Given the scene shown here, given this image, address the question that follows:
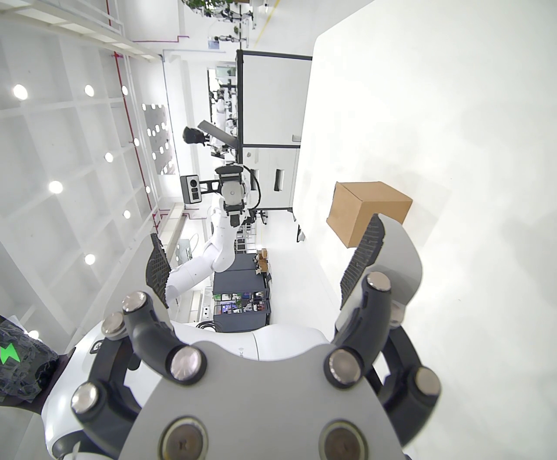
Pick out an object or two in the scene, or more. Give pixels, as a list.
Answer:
- carton (367, 212)

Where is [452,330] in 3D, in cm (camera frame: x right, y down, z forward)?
(22.0, 12.7, 23.2)

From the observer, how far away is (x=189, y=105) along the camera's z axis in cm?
634.3

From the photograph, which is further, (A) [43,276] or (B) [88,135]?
(B) [88,135]

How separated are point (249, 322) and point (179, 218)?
3.863 metres

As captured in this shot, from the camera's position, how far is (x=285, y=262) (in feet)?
12.743

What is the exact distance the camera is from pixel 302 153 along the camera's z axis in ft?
2.414

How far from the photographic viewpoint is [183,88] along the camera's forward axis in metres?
6.154

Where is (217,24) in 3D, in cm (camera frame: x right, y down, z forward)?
(-138.0, -543.7, 539.5)

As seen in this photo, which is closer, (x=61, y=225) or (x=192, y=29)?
(x=61, y=225)

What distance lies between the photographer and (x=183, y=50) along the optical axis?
5593 mm

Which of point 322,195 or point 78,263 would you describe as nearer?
point 322,195

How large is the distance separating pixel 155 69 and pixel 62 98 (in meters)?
2.813

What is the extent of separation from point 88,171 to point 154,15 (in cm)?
452.5

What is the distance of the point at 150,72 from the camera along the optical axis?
6065mm

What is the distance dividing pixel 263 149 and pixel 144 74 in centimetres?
753.2

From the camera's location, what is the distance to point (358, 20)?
37.8cm

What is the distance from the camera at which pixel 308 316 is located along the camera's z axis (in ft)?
9.080
